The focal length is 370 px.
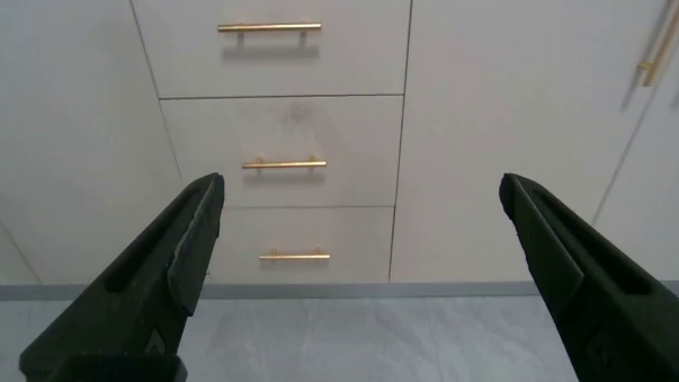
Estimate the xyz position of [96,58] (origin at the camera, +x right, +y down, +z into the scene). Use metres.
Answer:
(-0.382, -0.209, 0.570)

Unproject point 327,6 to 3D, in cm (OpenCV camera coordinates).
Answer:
(-1.8, -27.0, 53.4)

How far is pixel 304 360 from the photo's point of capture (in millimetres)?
790

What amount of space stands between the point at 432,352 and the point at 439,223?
0.946 feet

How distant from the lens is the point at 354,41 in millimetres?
563

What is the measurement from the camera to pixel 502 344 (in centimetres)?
81.9

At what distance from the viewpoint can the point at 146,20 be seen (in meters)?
0.54

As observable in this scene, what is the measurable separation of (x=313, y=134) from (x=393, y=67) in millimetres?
177

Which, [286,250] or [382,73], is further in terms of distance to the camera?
[286,250]

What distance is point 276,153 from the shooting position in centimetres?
67.3

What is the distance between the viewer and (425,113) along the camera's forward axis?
0.63 metres

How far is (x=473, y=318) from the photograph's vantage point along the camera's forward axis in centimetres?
85.6

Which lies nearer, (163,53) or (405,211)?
(163,53)

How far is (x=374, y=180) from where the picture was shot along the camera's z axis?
0.71 metres

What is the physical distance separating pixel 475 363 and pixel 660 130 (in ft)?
1.88

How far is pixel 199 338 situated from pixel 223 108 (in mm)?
525

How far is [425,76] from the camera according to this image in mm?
595

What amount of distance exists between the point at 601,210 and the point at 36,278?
129.7cm

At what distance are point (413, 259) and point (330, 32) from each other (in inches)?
20.35

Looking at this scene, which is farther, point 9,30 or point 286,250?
point 286,250

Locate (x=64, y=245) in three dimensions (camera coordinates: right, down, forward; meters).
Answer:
(-0.612, 0.121, 0.809)
